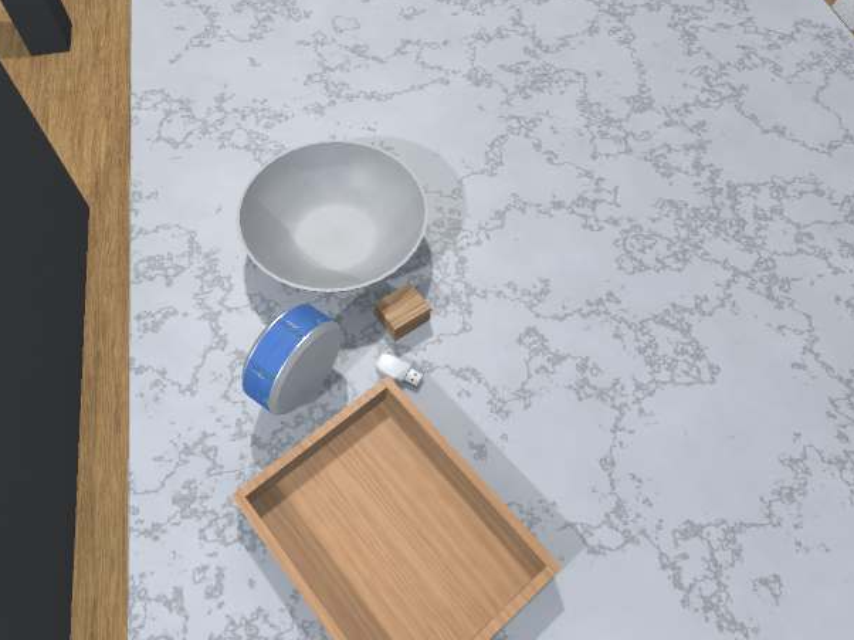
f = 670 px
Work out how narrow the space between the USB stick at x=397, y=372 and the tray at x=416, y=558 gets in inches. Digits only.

0.4

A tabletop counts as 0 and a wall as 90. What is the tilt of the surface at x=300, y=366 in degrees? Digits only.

89

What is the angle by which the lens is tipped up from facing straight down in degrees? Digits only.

29

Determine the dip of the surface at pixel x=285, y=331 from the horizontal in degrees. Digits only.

2

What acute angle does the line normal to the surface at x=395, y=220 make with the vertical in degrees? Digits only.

39

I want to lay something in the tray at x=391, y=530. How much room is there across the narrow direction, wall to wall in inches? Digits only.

5.2

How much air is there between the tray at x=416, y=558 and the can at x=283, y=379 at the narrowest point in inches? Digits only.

1.1

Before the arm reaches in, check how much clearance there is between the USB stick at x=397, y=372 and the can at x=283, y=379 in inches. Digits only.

1.3

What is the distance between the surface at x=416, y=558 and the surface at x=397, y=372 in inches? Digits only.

5.7

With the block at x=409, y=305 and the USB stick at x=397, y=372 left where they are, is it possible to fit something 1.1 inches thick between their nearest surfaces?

No

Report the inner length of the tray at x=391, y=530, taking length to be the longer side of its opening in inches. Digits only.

6.7

